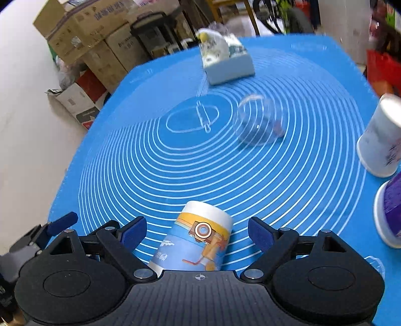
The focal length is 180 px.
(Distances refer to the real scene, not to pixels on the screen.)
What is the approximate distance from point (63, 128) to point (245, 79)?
1.288 m

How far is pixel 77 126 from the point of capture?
3.773ft

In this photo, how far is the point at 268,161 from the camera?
0.215m

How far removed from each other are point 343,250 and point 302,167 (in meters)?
0.149

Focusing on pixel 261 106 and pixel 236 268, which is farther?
pixel 261 106

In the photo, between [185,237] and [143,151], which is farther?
[143,151]

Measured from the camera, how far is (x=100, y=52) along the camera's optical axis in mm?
649

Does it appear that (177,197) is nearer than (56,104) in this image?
Yes

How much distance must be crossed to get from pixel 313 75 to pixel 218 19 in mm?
1649

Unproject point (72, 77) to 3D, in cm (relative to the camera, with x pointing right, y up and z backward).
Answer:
(-74.1, 57.7, -79.9)

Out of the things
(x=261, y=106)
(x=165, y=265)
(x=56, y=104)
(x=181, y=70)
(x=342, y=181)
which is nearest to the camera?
(x=165, y=265)

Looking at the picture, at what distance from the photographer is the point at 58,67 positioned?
2.888 ft

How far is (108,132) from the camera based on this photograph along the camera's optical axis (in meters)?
0.398

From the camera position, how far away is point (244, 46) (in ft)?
1.266

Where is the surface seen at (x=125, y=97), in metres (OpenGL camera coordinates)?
(-0.205, 0.223, -0.465)

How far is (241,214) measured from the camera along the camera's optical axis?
197mm

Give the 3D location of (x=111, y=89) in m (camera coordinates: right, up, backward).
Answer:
(-0.483, 0.486, -0.880)

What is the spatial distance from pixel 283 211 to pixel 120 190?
0.241 metres

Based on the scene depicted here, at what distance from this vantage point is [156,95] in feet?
1.293

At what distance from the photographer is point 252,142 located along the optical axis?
0.777 ft

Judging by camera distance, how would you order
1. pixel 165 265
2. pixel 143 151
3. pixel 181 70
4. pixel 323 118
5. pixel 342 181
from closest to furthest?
pixel 165 265 → pixel 342 181 → pixel 323 118 → pixel 143 151 → pixel 181 70

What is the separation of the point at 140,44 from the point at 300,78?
0.735 meters

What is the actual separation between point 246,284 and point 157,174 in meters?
0.234
